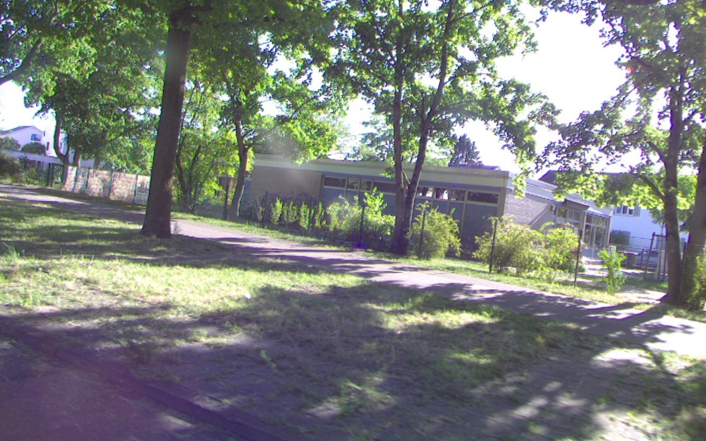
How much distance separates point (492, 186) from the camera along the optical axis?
77.2 feet

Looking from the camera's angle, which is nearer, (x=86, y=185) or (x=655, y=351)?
(x=655, y=351)

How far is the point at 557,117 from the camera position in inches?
741

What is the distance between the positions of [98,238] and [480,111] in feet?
39.4

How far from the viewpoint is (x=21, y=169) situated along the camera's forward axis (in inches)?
1418

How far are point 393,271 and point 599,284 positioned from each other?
7.28 meters

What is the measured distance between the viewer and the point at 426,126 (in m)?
18.9

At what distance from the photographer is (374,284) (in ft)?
35.3

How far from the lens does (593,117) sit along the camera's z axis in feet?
50.1

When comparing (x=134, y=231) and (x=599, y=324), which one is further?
(x=134, y=231)

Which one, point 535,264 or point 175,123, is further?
point 535,264

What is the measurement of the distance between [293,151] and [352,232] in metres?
6.02

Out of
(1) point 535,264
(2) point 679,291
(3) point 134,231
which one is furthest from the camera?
(1) point 535,264

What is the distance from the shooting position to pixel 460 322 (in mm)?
7769

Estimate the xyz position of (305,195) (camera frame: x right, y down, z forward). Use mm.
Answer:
(-2345, -1211, 28532)

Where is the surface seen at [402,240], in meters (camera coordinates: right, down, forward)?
(1.71, 0.64, 18.64)

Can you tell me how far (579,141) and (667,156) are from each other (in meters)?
2.42

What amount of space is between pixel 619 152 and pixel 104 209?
19923 millimetres

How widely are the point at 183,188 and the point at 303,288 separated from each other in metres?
18.4

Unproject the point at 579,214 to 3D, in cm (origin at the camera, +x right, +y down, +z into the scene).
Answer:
(1351, -31, 3165)

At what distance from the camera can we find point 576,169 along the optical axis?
1566 cm

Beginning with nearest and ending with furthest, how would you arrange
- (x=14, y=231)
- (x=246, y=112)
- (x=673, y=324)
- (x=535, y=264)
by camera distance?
(x=673, y=324) → (x=14, y=231) → (x=535, y=264) → (x=246, y=112)

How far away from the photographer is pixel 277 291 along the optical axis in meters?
8.51
